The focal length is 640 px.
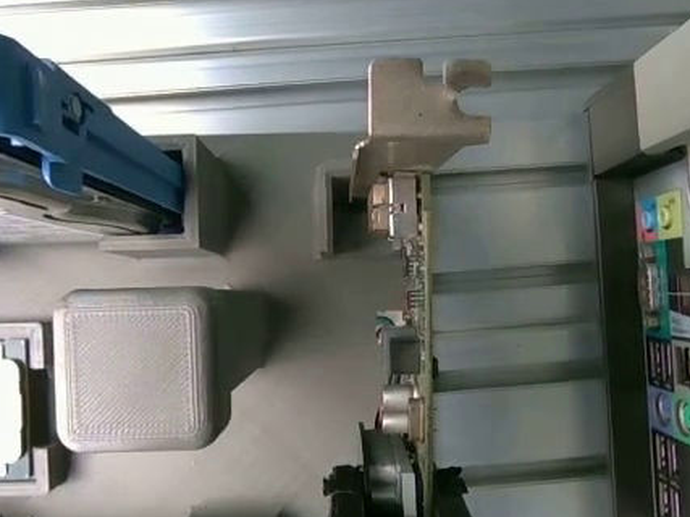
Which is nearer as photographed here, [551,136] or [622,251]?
[622,251]

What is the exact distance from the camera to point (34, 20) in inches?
10.38

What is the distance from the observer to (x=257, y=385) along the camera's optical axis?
0.820ft

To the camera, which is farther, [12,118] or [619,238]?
[619,238]

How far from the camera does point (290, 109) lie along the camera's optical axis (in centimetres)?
26.1

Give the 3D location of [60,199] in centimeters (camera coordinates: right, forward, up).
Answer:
(-6.4, 14.5, 1.3)

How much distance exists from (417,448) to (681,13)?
0.713 feet

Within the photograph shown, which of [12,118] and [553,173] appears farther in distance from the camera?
[553,173]

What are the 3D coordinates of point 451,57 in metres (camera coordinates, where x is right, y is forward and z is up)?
(0.043, 0.260, 0.081)

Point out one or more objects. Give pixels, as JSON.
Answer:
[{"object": "gpu", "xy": [417, 307]}]

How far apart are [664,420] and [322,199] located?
0.481ft

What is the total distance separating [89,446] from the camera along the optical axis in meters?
0.111

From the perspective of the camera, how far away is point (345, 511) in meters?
0.125

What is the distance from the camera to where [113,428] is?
0.110 metres

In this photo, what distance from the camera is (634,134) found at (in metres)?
0.206

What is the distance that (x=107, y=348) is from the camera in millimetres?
110

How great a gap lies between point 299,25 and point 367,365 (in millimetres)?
140
